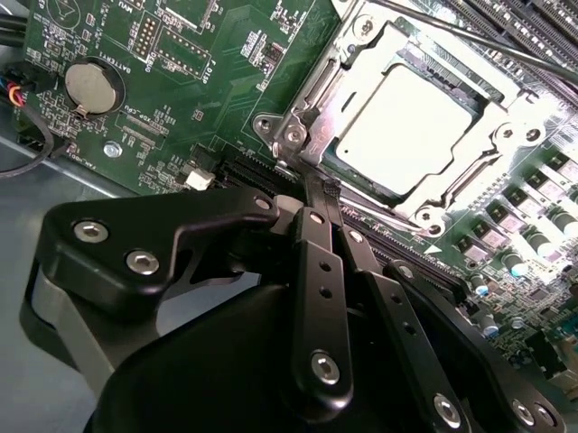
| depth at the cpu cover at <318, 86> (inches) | 5.2 |
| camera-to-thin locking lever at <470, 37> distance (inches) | 4.9 |
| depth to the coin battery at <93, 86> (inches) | 5.5 |
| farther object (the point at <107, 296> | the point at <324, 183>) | point at <324, 183> |
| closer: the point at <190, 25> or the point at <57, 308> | point at <57, 308> |
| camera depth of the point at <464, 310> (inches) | 7.0 |
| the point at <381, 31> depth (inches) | 4.8 |
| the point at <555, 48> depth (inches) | 4.9 |
